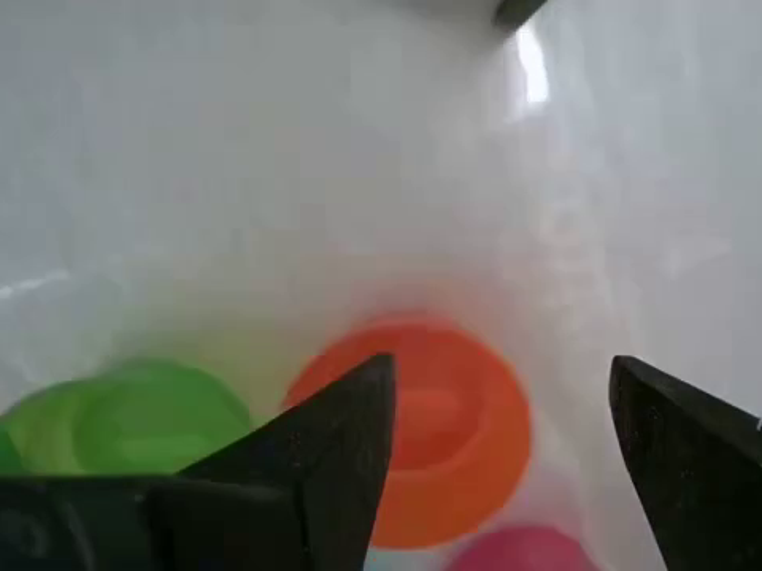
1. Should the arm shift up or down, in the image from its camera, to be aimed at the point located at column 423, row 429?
down
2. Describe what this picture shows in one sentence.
A black gripper is above a shiny whitish surface with round, bowl- or cup-like green and orange objects and part of a pink one near the bottom of the view.
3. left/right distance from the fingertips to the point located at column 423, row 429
31 mm to the left
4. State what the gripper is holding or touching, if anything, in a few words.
Nothing that can be seen.
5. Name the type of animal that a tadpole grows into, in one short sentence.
A tadpole grows into a frog or toad.
